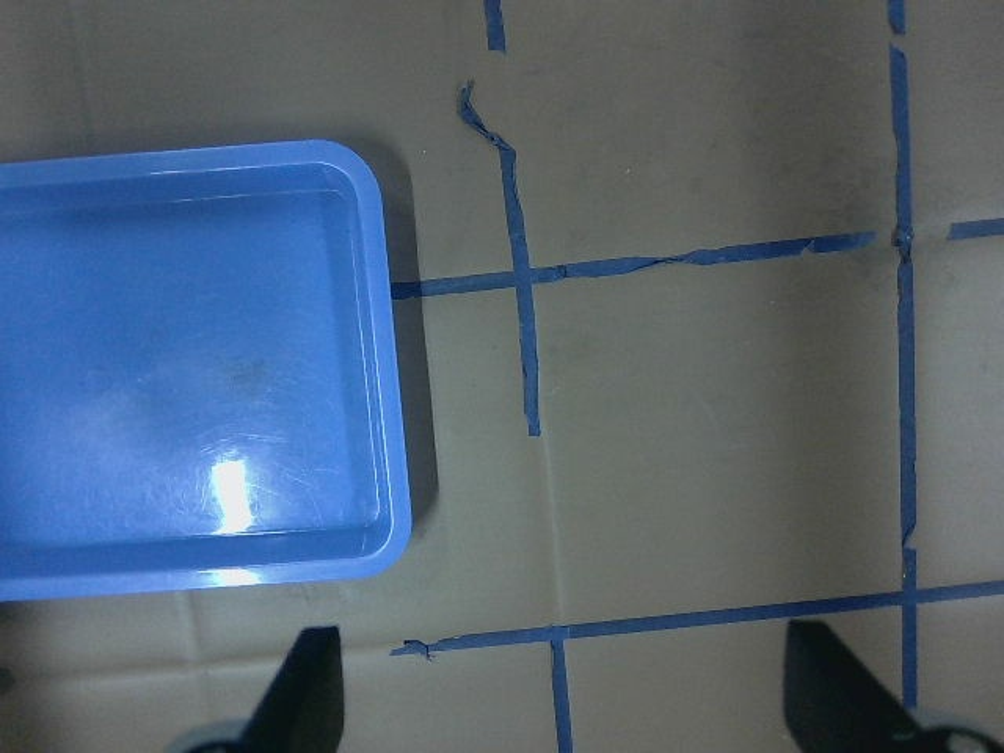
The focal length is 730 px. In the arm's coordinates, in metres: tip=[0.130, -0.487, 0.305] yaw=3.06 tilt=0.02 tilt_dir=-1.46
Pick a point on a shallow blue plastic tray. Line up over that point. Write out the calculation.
Shallow blue plastic tray: at (200, 396)
Where the gripper would land: (527, 421)
Gap right in the picture ≈ -0.209 m
Gap up in the picture ≈ 0.022 m
Picture right, in the arm's axes = (cos(yaw), sin(yaw)) = (cos(3.06), sin(3.06)) = (-0.997, 0.082)
Picture up, in the arm's axes = (-sin(yaw), cos(yaw)) = (-0.082, -0.997)
Move = gap right × picture right + gap up × picture up = -0.209 × (-0.997, 0.082) + 0.022 × (-0.082, -0.997) = (0.207, -0.039) m
Target = tip + move = (0.130, -0.487) + (0.207, -0.039) = (0.337, -0.526) m
Length of the move = √(0.207² + (-0.039)²) = 0.211 m
Lined up already (within 0.02 m)? 0.211 ≥ 0.02, so no
